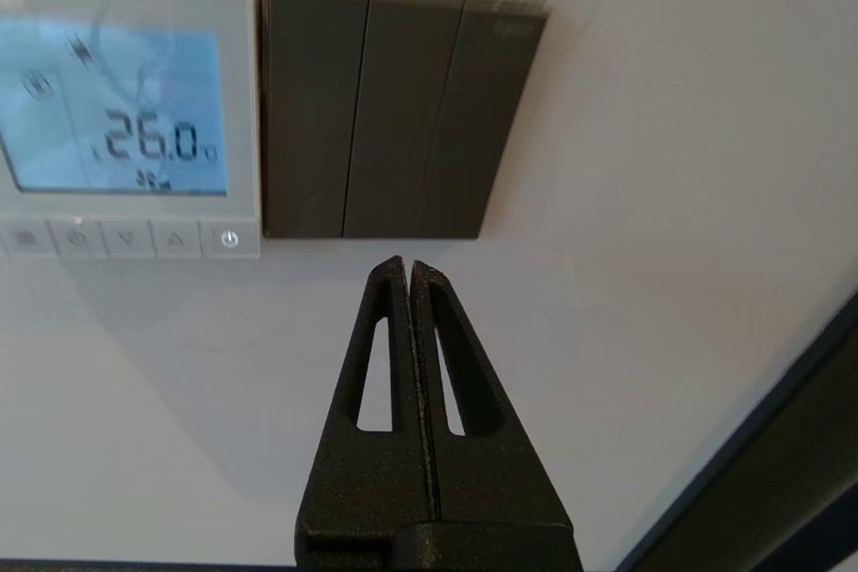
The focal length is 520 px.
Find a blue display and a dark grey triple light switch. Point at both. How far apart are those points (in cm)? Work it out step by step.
Blue display: at (101, 92), depth ≈ 14.4 cm
Dark grey triple light switch: at (394, 74), depth ≈ 16.0 cm
Gap across the image ≈ 8.4 cm
Depth gap = 16.0 - 14.4 = 1.6 cm
Straight-line distance = sqrt(gap across the image^2 + depth gap^2) = sqrt(8.4^2 + 1.6^2) = 8.6 cm
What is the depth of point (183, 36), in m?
0.138
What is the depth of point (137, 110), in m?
0.148
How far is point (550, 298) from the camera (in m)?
0.251
